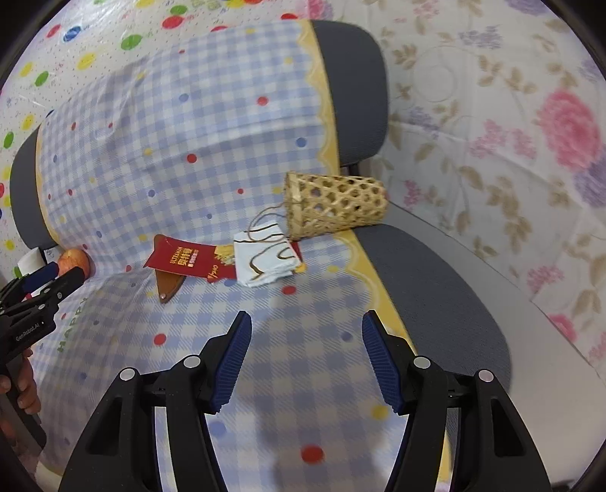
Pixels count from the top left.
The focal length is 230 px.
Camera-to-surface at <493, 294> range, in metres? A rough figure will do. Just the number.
0.32
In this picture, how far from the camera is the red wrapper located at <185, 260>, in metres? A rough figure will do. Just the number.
0.28
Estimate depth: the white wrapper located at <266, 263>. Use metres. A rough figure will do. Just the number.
0.26
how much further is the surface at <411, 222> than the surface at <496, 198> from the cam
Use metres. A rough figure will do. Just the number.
0.20
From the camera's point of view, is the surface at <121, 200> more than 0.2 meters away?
yes
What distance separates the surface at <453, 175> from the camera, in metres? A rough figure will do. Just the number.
0.33
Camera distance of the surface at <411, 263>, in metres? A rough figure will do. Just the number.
0.26
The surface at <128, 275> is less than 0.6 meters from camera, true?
yes
